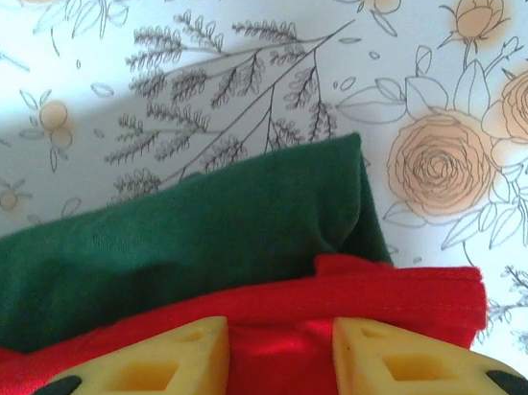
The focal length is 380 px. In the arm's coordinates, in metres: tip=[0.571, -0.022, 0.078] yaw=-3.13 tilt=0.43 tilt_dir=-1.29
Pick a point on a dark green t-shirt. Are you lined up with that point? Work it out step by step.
Dark green t-shirt: at (180, 237)
Going straight down, the gripper lands at: (282, 332)
Error right in the image ≈ -0.035 m
Error up in the image ≈ 0.020 m
Image right, in the arm's axes = (cos(yaw), sin(yaw)) = (cos(-3.13), sin(-3.13)) = (-1.000, -0.012)
Image up, in the arm's axes = (-sin(yaw), cos(yaw)) = (0.012, -1.000)
Move = error right · image right + error up · image up = -0.035 · (-1.000, -0.012) + 0.020 · (0.012, -1.000) = (0.035, -0.020) m
New position = tip + move = (0.571, -0.022) + (0.035, -0.020) = (0.606, -0.042) m
Length of the move = √(0.035² + (-0.020)²) = 0.040 m
Lined up (within 0.02 m)? 0.040 ≥ 0.02, so no
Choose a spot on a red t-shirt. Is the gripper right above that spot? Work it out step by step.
Red t-shirt: at (399, 290)
Going straight down, the gripper lands at: (282, 332)
Error right in the image ≈ 0.028 m
Error up in the image ≈ 0.012 m
Image right, in the arm's axes = (cos(yaw), sin(yaw)) = (cos(-3.13), sin(-3.13)) = (-1.000, -0.012)
Image up, in the arm's axes = (-sin(yaw), cos(yaw)) = (0.012, -1.000)
Move = error right · image right + error up · image up = 0.028 · (-1.000, -0.012) + 0.012 · (0.012, -1.000) = (-0.028, -0.012) m
New position = tip + move = (0.571, -0.022) + (-0.028, -0.012) = (0.543, -0.034) m
Length of the move = √((-0.028)² + (-0.012)²) = 0.030 m
Lined up (within 0.02 m)? 0.030 ≥ 0.02, so no
